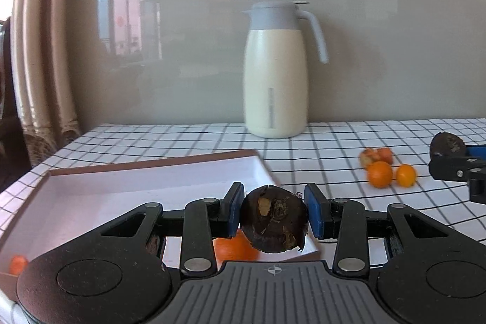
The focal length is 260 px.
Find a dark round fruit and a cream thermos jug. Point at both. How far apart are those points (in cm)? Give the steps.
Dark round fruit: pixel (445, 144), depth ~ 19.5 cm
Cream thermos jug: pixel (275, 75), depth ~ 49.5 cm
Difference across the image ~ 18.5 cm
Depth difference = 49.5 - 19.5 = 30.0 cm
Total distance = sqrt(difference across the image**2 + depth difference**2) = sqrt(18.5**2 + 30.0**2) = 35.2 cm
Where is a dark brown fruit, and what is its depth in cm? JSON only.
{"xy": [274, 217], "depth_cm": 12.2}
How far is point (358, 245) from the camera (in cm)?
7.0
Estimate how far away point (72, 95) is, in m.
0.595
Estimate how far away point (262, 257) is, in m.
0.212
